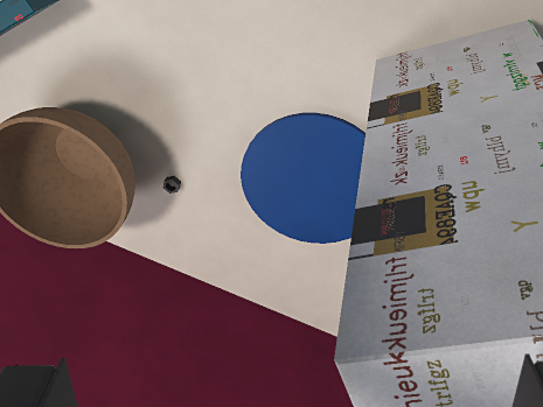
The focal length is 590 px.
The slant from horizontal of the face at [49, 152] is 36 degrees.
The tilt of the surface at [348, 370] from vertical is 89 degrees.
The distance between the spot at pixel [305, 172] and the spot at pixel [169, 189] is 0.090 m.
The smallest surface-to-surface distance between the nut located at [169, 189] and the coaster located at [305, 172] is 0.041 m.
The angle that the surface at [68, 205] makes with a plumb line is 37 degrees.
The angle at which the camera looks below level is 54 degrees.
